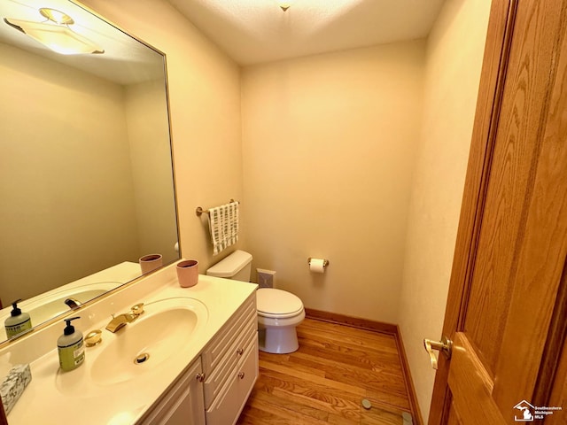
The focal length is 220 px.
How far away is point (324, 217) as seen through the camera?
203 centimetres

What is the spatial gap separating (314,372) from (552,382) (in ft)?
5.32

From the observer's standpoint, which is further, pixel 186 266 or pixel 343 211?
pixel 343 211

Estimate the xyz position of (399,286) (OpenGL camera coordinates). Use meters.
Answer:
(1.02, -0.65, -1.95)

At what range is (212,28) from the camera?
150 centimetres

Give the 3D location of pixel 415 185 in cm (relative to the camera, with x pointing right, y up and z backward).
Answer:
(99, 20, -166)

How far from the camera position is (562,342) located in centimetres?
32

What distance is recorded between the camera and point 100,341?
2.86ft

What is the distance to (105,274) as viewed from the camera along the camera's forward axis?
3.43ft

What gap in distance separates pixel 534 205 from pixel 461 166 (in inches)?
26.8

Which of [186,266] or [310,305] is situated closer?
[186,266]

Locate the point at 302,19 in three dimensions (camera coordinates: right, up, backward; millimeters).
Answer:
(121, 1226, -1400)

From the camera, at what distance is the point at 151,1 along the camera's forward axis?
117 centimetres

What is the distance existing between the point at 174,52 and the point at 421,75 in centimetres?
170

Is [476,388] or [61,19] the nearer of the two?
[476,388]

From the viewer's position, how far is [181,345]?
94cm

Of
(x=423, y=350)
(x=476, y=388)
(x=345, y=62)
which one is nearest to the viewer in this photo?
(x=476, y=388)

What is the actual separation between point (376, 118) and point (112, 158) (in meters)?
1.79

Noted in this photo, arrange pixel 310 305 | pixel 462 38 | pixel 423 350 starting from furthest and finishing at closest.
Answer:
pixel 310 305, pixel 423 350, pixel 462 38

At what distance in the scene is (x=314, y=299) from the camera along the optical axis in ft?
7.29

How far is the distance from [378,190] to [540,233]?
1.56m

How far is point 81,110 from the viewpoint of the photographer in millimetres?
928

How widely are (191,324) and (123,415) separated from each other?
18.2 inches
